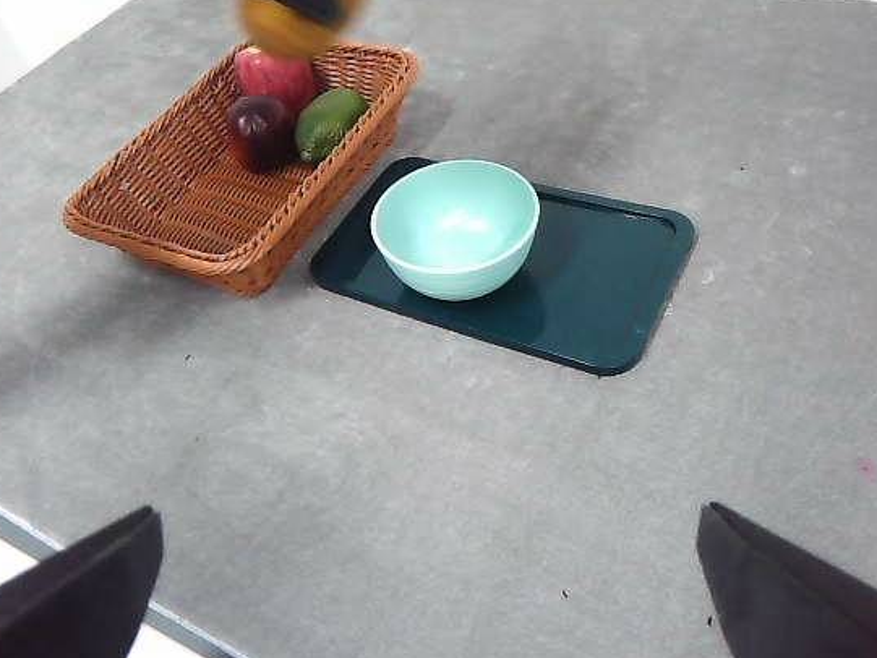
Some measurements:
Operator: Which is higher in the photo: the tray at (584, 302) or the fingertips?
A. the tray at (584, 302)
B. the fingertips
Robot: A.
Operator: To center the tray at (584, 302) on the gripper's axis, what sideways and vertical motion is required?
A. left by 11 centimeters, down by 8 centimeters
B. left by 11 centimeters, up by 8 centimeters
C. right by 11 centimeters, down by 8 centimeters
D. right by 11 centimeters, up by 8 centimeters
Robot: C.
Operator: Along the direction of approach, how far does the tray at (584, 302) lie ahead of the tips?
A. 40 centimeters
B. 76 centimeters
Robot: A.
